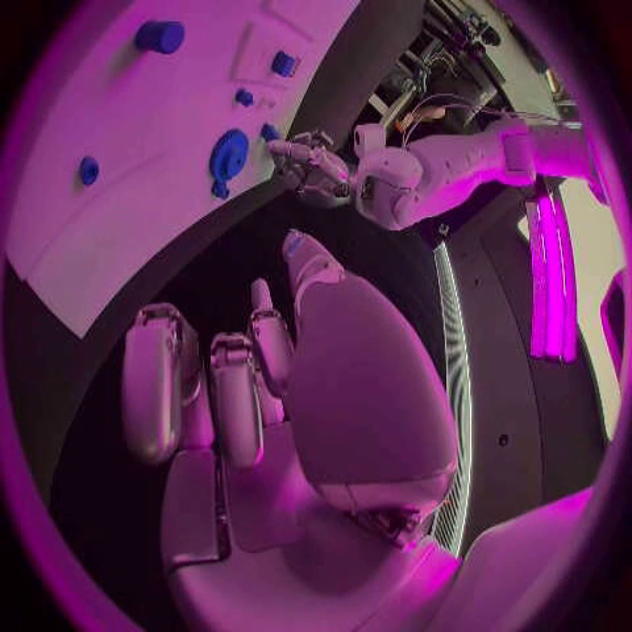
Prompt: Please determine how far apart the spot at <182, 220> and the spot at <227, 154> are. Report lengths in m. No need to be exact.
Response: Around 0.09 m.

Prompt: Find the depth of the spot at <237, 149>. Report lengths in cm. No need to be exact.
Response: Around 17 cm.

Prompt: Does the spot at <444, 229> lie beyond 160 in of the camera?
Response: No.

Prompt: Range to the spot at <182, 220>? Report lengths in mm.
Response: Around 187 mm.

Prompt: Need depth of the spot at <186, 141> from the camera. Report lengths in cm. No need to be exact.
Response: Around 12 cm.

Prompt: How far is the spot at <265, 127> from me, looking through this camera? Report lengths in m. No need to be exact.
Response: Around 0.20 m.

